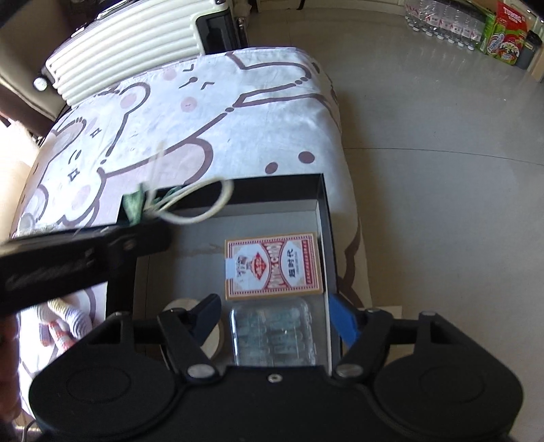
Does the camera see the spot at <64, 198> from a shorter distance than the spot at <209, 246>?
No.
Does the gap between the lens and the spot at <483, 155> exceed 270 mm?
Yes.
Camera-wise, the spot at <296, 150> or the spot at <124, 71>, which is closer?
The spot at <296, 150>.
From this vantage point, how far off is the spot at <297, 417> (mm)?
Approximately 42 mm.
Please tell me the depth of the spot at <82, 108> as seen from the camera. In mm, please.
Approximately 425 mm.
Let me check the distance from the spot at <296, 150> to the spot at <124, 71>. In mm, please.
Approximately 469 mm.
